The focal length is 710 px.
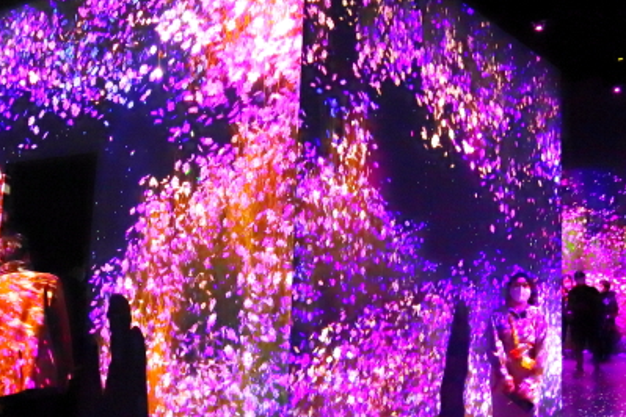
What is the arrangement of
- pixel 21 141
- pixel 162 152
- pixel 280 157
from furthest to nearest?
pixel 21 141
pixel 162 152
pixel 280 157

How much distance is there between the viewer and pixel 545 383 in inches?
251

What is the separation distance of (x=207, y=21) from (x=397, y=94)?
131 centimetres

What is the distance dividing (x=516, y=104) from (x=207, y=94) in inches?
126

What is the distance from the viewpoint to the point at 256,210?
399cm

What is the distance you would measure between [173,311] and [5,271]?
1026 millimetres

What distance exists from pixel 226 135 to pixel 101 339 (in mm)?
1673

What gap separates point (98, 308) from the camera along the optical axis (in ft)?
16.2

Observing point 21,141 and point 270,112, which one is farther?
point 21,141

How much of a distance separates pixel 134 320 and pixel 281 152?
5.20 feet

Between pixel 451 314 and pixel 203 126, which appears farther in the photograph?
pixel 451 314

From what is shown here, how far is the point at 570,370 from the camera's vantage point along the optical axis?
1131 cm

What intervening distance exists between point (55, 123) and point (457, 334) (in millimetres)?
3447

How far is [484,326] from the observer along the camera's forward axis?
5545 mm

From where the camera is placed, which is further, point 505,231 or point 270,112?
point 505,231

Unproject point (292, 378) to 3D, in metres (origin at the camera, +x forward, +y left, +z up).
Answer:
(3.81, 0.09, -0.89)

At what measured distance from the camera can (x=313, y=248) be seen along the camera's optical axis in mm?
3923

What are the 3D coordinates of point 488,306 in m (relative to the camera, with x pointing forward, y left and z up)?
(5.63, -1.42, -0.78)

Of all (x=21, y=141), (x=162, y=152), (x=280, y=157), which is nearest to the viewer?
(x=280, y=157)

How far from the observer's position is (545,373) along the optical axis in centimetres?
635

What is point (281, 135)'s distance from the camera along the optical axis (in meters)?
3.91

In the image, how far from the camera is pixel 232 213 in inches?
162

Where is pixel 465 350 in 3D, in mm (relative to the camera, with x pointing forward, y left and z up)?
(5193, -1133, -1038)
